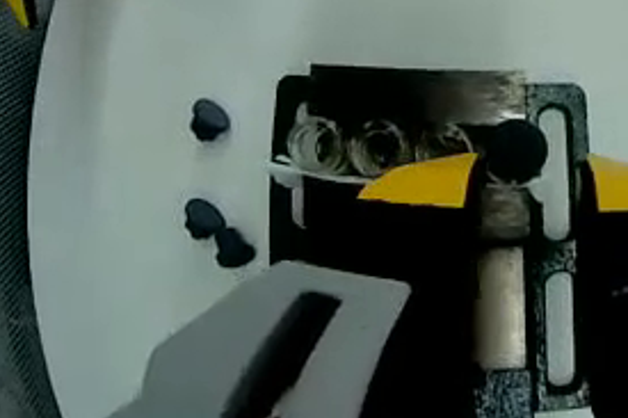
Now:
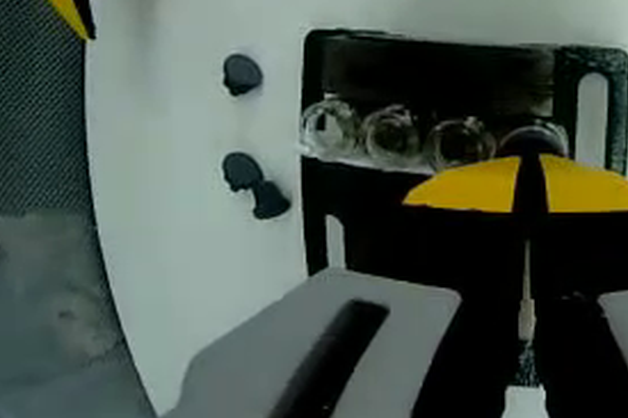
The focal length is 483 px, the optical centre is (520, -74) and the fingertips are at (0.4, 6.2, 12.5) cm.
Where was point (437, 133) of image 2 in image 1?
[421, 142]
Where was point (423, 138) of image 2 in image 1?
[412, 147]
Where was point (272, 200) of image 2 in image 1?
[235, 245]
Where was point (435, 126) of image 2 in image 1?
[420, 138]
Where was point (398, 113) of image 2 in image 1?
[384, 125]
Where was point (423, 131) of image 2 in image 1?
[412, 142]
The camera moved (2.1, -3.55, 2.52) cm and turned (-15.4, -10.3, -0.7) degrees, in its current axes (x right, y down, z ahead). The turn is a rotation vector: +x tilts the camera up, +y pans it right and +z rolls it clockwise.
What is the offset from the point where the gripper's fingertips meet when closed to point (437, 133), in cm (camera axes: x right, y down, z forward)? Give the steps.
In image 1: (421, 142)
Lens distortion: large, but it mostly cancels out here
With the camera's turn undone = (421, 142) rotated by (15.4, 10.3, 0.7) degrees = (512, -4)
Disparity in y = -4 − 133 = -137 px
Pixels from centre = -4 − (-74) = 70 px
Depth = (focal length × move down − pixels from centre × move ahead) / disparity = (483 × (-3.55) − 70 × 2.52) / (-137) = (-1714.65 − 176.4) / (-137) = -1891.05 / (-137) = 13.8 cm
Right of the camera ≈ -2.6 cm
Down from the camera ≈ 6.4 cm
Offset = (right, down, depth) − fingertips = (-2.6, 6.4, 13.8) − (0.4, 6.2, 12.5) = (-3.0, 0.2, 1.3) cm
Between the fingers? maybe
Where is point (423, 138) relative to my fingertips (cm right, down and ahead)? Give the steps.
In image 1: (412, 147)
Lens distortion: large, but it mostly cancels out here
With the camera's turn undone = (412, 147) rotated by (15.4, 10.3, 0.7) degrees = (504, 0)
Disparity in y = 0 − 138 = -138 px
Pixels from centre = 0 − (-74) = 74 px
Depth = (focal length × move down − pixels from centre × move ahead) / disparity = (483 × (-3.55) − 74 × 2.52) / (-138) = (-1714.65 − 186.48) / (-138) = -1901.13 / (-138) = 13.8 cm
Right of the camera ≈ -3.0 cm
Down from the camera ≈ 6.6 cm
Offset = (right, down, depth) − fingertips = (-3.0, 6.6, 13.8) − (0.4, 6.2, 12.5) = (-3.4, 0.4, 1.3) cm
Between the fingers? maybe
